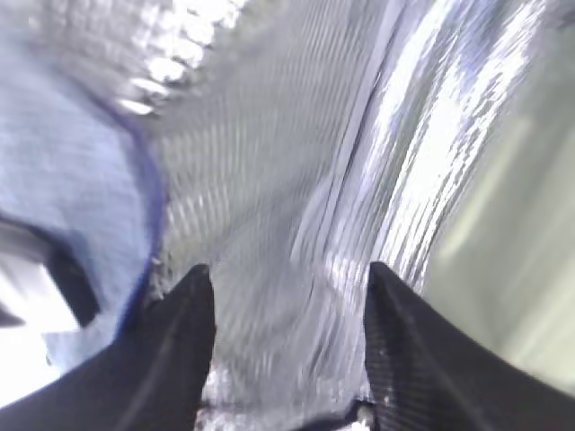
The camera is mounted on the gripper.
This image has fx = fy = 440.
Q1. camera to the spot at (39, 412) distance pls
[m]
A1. 0.059m

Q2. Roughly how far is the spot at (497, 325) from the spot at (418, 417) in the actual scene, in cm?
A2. 20.2cm

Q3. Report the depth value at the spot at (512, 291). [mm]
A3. 242mm

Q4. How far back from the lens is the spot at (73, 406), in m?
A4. 0.061m

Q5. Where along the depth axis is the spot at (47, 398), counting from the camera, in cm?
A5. 6.3cm

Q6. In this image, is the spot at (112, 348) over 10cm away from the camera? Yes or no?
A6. no

